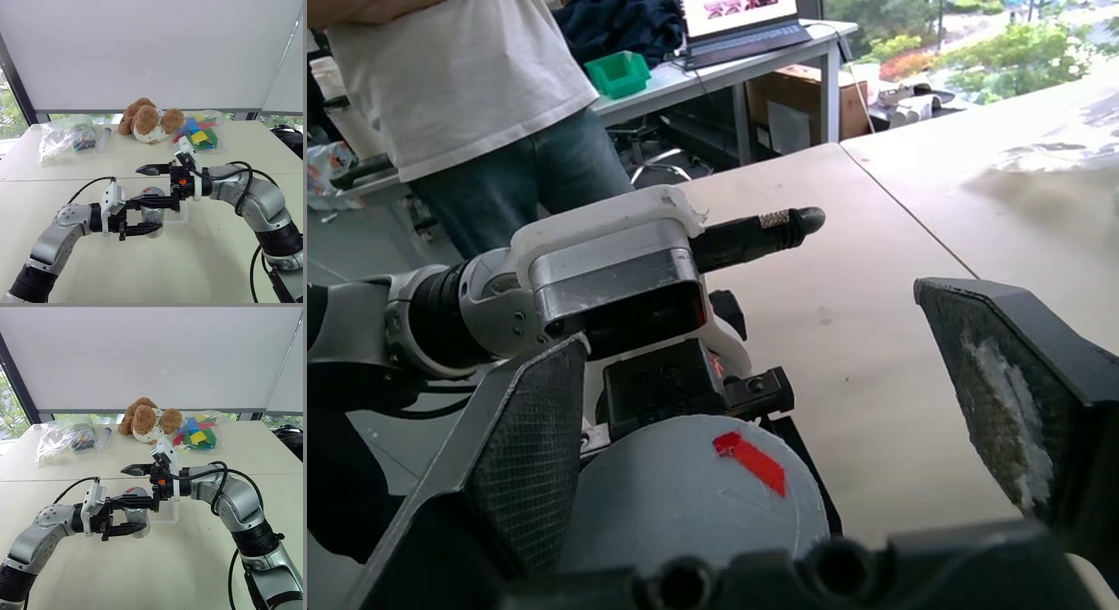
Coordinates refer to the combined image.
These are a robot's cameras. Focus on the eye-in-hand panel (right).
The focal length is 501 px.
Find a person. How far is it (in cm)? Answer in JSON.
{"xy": [472, 75], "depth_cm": 89.1}
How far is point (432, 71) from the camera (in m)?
0.877
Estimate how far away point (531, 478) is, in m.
0.071
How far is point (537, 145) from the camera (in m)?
0.980
